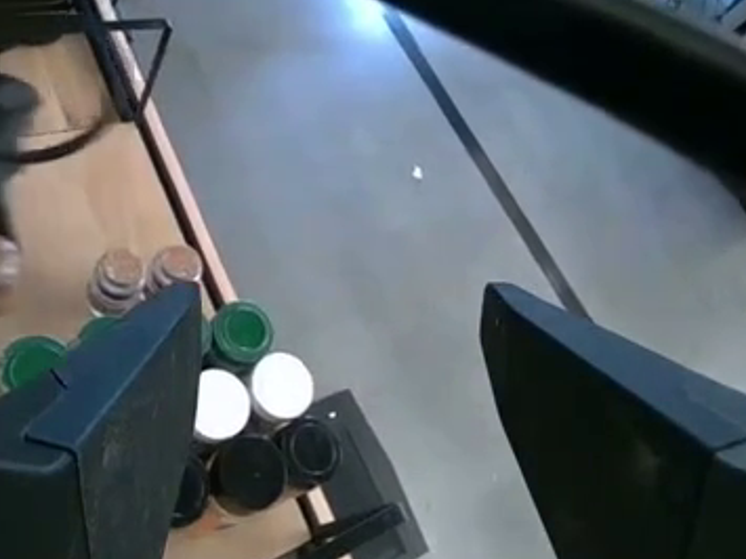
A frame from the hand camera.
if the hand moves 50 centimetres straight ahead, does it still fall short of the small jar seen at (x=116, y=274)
No
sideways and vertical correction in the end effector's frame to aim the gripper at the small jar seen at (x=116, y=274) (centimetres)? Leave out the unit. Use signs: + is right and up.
(-13, -18)
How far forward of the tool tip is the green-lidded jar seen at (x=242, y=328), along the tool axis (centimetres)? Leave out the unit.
31
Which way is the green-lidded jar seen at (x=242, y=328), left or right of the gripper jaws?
left
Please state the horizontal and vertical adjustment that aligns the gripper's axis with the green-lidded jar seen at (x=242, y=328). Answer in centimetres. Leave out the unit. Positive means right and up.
(-4, -20)
